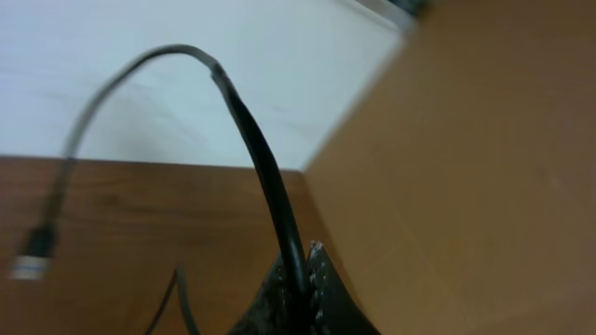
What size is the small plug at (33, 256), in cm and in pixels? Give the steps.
Real size ≈ 6.5 cm
Endpoints: (25, 279), (45, 226)
Size in pixels = √((45 − 25)² + (279 − 226)²) = 57 px
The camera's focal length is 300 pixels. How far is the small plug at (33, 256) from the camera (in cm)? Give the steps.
Depth = focal length × real size ÷ size in pixels = 300 × 6.5 ÷ 57 = 34.2 cm
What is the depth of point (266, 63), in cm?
44.8
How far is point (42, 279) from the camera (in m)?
0.343
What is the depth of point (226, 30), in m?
0.385
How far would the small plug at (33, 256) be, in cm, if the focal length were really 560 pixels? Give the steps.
Depth = focal length × real size ÷ size in pixels = 560 × 6.5 ÷ 57 = 63.9 cm
